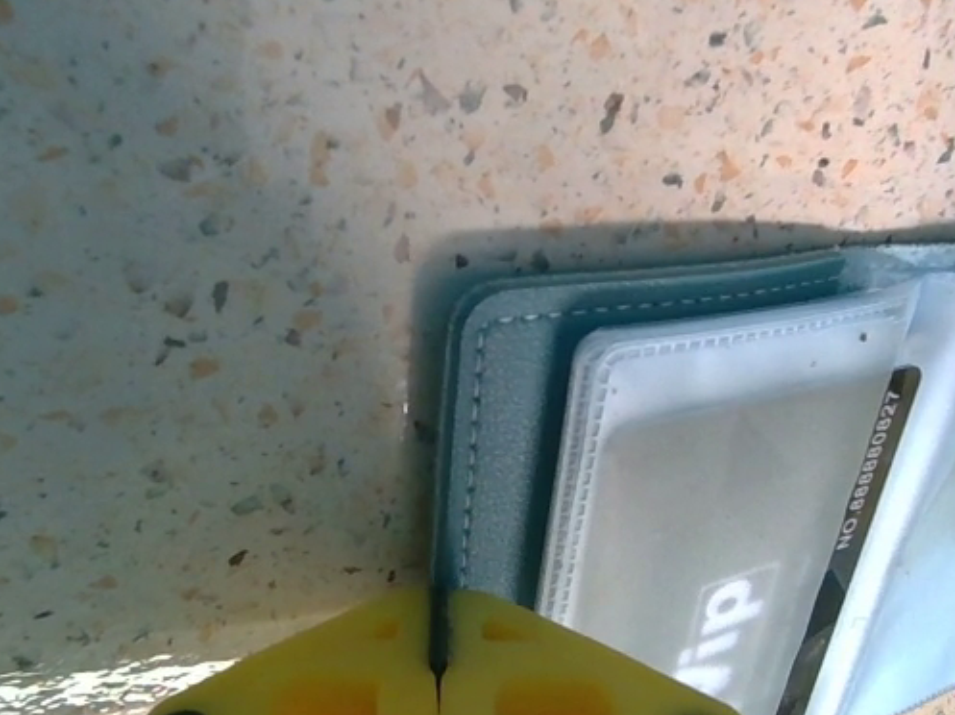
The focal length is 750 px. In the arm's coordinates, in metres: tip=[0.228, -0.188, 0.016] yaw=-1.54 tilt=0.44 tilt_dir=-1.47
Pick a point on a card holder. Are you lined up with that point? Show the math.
Card holder: pixel (492, 418)
Spot straight below the gripper: (416, 594)
Offset right in the image ≈ 0.008 m
Offset up in the image ≈ 0.028 m
Image right, in the arm's axes = (cos(yaw), sin(yaw)) = (cos(-1.54), sin(-1.54)) = (0.031, -1.000)
Image up, in the arm's axes = (-sin(yaw), cos(yaw)) = (1.000, 0.031)
Move = offset right × image right + offset up × image up = 0.008 × (0.031, -1.000) + 0.028 × (1.000, 0.031) = (0.028, -0.007) m
Goal = tip + move = (0.228, -0.188) + (0.028, -0.007) = (0.256, -0.195) m
Length of the move = √(0.028² + (-0.007)²) = 0.029 m
Lined up (within 0.02 m)? 0.029 ≥ 0.02, so no
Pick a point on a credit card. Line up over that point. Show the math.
Credit card: pixel (848, 523)
Spot straight below the gripper: (416, 594)
Offset right in the image ≈ 0.069 m
Offset up in the image ≈ -0.003 m
Image right, in the arm's axes = (cos(yaw), sin(yaw)) = (cos(-1.54), sin(-1.54)) = (0.031, -1.000)
Image up, in the arm's axes = (-sin(yaw), cos(yaw)) = (1.000, 0.031)
Move = offset right × image right + offset up × image up = 0.069 × (0.031, -1.000) + (-0.003) × (1.000, 0.031) = (-0.001, -0.069) m
Goal = tip + move = (0.228, -0.188) + (-0.001, -0.069) = (0.227, -0.257) m
Length of the move = √((-0.001)² + (-0.069)²) = 0.069 m
Lined up to begin with (within 0.02 m)? 0.069 ≥ 0.02, so no
